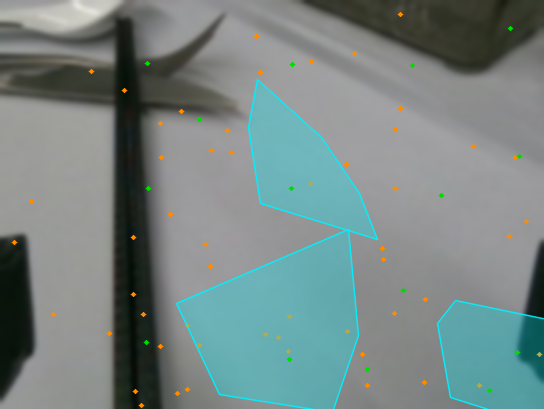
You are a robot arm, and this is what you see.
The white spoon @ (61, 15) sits 26.9 cm from the camera.
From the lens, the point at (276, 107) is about 21.9 cm away.
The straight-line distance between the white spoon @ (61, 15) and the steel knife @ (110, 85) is 6.9 cm.
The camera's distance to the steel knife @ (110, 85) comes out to 23.3 cm.
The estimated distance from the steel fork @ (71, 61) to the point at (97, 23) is 2.6 cm.
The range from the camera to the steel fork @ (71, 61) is 25.1 cm.
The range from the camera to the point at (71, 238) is 18.2 cm.
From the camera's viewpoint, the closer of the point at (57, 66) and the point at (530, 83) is the point at (530, 83).
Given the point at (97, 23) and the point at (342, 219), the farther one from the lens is the point at (97, 23).
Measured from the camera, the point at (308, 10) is 26.8 cm away.
